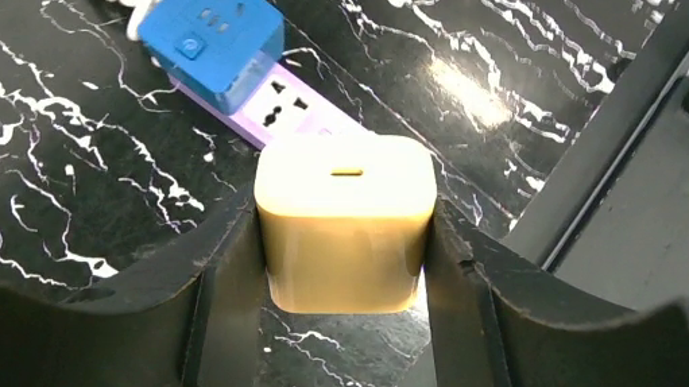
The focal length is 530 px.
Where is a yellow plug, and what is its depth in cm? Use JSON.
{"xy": [345, 202], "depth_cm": 11.7}
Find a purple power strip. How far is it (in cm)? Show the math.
Pixel: (282, 105)
Endpoints: (244, 136), (291, 73)
Size in the image = √((291 − 244)² + (136 − 73)²) = 79 px
Physical size ≈ 5.2 cm
Depth = focal length × physical size / size in the image = 530 × 5.2 / 79 = 34.9 cm
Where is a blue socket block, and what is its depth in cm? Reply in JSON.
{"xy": [213, 34], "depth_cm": 28.5}
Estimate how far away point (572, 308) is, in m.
0.069
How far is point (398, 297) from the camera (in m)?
0.132
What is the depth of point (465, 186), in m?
0.385
